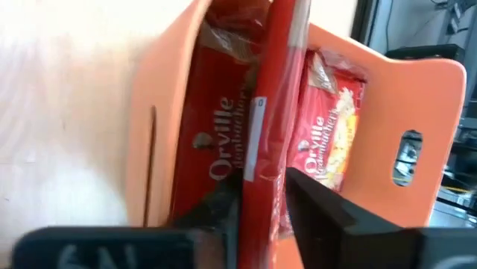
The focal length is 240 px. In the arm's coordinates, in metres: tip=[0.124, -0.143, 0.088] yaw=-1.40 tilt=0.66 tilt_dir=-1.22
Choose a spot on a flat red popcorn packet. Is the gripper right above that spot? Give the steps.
Flat red popcorn packet: pixel (272, 83)
Spot straight below the gripper: (217, 155)
Offset right in the image ≈ -0.007 m, ignoring height (the point only appears right of the landing spot because of the viewpoint)
Offset up in the image ≈ 0.042 m
Image right, in the arm's axes = (cos(yaw), sin(yaw)) = (cos(-1.40), sin(-1.40)) = (0.170, -0.985)
Image up, in the arm's axes = (-sin(yaw), cos(yaw)) = (0.985, 0.170)
Move = offset right · image right + offset up · image up = -0.007 · (0.170, -0.985) + 0.042 · (0.985, 0.170) = (0.040, 0.014) m
Goal = tip + move = (0.124, -0.143) + (0.040, 0.014) = (0.164, -0.129) m
Length of the move = √(0.040² + 0.014²) = 0.042 m
Lined up (within 0.02 m)? 0.042 ≥ 0.02, so no
